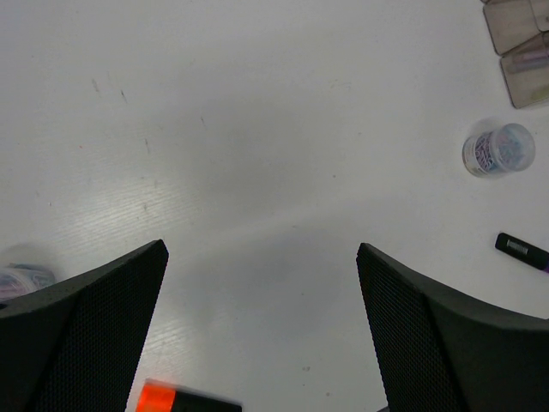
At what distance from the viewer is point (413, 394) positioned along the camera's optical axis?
0.295ft

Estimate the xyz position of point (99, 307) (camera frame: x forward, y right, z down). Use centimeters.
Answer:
(9.5, -5.0, 2.8)

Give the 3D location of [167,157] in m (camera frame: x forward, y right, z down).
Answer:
(0.358, -0.113, -0.054)

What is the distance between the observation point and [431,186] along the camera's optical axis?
1.410ft

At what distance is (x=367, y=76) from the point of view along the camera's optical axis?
16.55 inches

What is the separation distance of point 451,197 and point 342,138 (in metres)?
0.167

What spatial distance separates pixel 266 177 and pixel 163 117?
5.07 inches

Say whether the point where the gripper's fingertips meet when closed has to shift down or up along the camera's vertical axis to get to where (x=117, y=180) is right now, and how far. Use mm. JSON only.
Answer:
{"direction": "up", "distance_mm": 46}

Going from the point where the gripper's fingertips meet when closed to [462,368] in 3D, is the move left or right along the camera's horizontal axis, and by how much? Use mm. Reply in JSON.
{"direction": "right", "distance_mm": 44}

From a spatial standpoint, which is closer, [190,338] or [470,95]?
[190,338]

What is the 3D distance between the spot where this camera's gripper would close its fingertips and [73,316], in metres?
0.080

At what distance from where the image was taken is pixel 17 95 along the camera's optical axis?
32.9 centimetres

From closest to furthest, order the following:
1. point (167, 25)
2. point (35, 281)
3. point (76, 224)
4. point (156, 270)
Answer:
point (156, 270), point (35, 281), point (76, 224), point (167, 25)

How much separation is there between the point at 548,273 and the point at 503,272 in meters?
0.075

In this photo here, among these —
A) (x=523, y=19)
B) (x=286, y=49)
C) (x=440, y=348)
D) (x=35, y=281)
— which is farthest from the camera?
(x=523, y=19)

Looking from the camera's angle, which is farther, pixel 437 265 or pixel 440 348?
pixel 437 265

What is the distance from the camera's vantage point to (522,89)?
1.533 ft

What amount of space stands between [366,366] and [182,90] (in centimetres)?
37.9

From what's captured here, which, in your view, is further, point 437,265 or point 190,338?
point 437,265

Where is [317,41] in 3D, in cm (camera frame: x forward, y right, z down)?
(40.8, 5.4, -20.4)

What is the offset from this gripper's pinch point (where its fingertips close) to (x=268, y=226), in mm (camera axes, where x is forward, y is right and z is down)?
(228, 0, 2)

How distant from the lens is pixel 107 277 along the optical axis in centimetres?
10.0

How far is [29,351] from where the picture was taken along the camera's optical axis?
0.068 m

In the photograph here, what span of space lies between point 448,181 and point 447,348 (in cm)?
41.6

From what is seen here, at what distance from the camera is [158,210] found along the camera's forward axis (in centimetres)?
35.2

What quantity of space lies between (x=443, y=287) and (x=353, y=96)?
1.184ft

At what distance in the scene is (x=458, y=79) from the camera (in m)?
0.452
